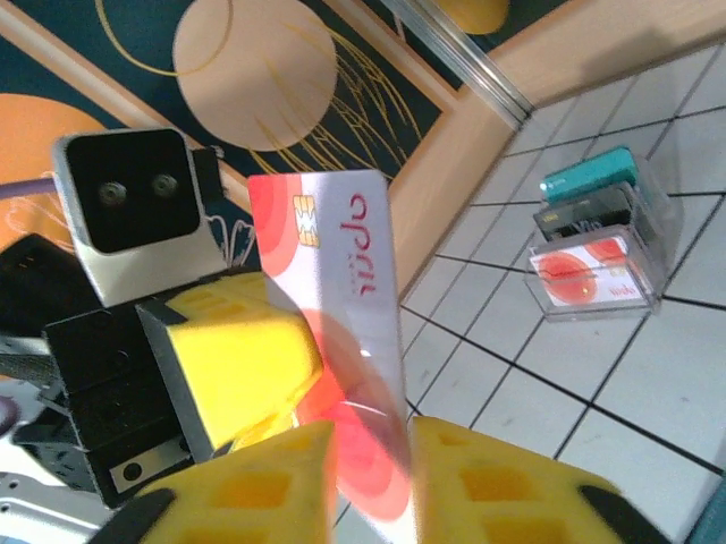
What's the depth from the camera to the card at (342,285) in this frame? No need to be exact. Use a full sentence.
The camera sees the card at (342,285) at a depth of 92 millimeters.
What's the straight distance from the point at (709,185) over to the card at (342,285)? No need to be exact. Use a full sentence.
As the crow flies, the point at (709,185) to the card at (342,285) is 409 millimeters.
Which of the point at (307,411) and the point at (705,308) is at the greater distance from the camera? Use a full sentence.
Given the point at (307,411) and the point at (705,308), the farther one from the lens is the point at (705,308).
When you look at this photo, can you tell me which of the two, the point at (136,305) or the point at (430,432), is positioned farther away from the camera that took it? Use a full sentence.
When the point at (136,305) and the point at (430,432) are compared by camera distance, the farther is the point at (136,305).
